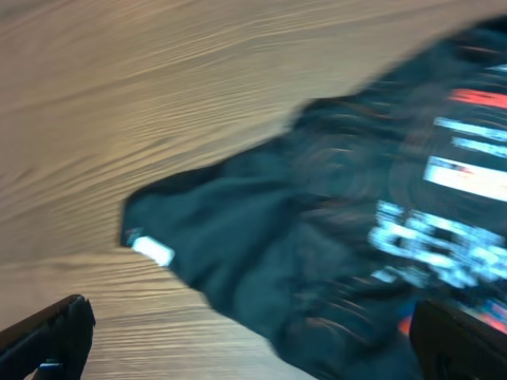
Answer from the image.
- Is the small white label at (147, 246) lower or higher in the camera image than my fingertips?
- In the camera image, the small white label at (147, 246) appears higher than the fingertips.
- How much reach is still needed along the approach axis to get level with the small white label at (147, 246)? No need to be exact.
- 24 centimeters.
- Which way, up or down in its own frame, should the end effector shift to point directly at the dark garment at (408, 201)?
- In the tool frame, pointing straight at the dark garment at (408, 201) requires the gripper to move down.
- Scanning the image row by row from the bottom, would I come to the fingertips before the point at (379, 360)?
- No.
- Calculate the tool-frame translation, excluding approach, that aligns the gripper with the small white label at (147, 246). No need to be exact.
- Shift 12 centimeters to the left and 14 centimeters down.
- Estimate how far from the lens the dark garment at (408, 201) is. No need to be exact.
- About 33 centimeters.
